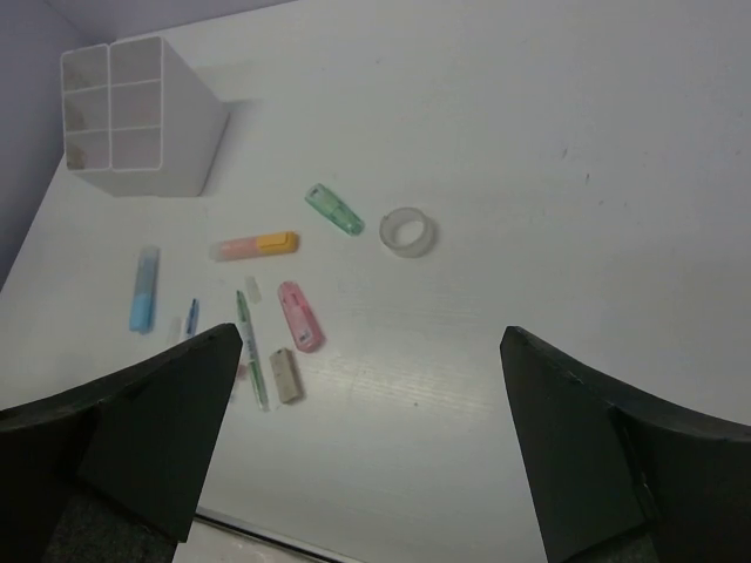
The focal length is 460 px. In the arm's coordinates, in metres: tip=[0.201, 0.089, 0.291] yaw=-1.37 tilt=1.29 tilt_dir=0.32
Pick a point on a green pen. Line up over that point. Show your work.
Green pen: at (264, 395)
Going straight down, the gripper lands at: (503, 419)
Error right in the image: about -0.241 m
Error up in the image: about 0.031 m
Image right, in the arm's axes = (cos(yaw), sin(yaw)) = (cos(-1.37), sin(-1.37)) = (0.199, -0.980)
Image up, in the arm's axes = (-sin(yaw), cos(yaw)) = (0.980, 0.199)
Move = error right * image right + error up * image up = -0.241 * (0.199, -0.980) + 0.031 * (0.980, 0.199) = (-0.018, 0.242) m
New position = tip + move = (0.201, 0.089) + (-0.018, 0.242) = (0.183, 0.331) m
Distance to move = sqrt((-0.018)^2 + 0.242^2) = 0.243 m
Already lined up (within 0.02 m)? 0.243 >= 0.02, so no
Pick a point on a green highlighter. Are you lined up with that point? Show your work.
Green highlighter: at (319, 196)
Going straight down, the gripper lands at: (503, 419)
Error right in the image: about -0.181 m
Error up in the image: about 0.250 m
Image right, in the arm's axes = (cos(yaw), sin(yaw)) = (cos(-1.37), sin(-1.37)) = (0.199, -0.980)
Image up, in the arm's axes = (-sin(yaw), cos(yaw)) = (0.980, 0.199)
Move = error right * image right + error up * image up = -0.181 * (0.199, -0.980) + 0.250 * (0.980, 0.199) = (0.209, 0.227) m
New position = tip + move = (0.201, 0.089) + (0.209, 0.227) = (0.410, 0.316) m
Distance to move = sqrt(0.209^2 + 0.227^2) = 0.309 m
Lined up (within 0.02 m)? 0.309 >= 0.02, so no
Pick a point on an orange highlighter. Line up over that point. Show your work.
Orange highlighter: at (279, 243)
Going straight down, the gripper lands at: (503, 419)
Error right in the image: about -0.226 m
Error up in the image: about 0.196 m
Image right, in the arm's axes = (cos(yaw), sin(yaw)) = (cos(-1.37), sin(-1.37)) = (0.199, -0.980)
Image up, in the arm's axes = (-sin(yaw), cos(yaw)) = (0.980, 0.199)
Move = error right * image right + error up * image up = -0.226 * (0.199, -0.980) + 0.196 * (0.980, 0.199) = (0.147, 0.260) m
New position = tip + move = (0.201, 0.089) + (0.147, 0.260) = (0.348, 0.349) m
Distance to move = sqrt(0.147^2 + 0.260^2) = 0.299 m
Already lined up (within 0.02 m)? 0.299 >= 0.02, so no
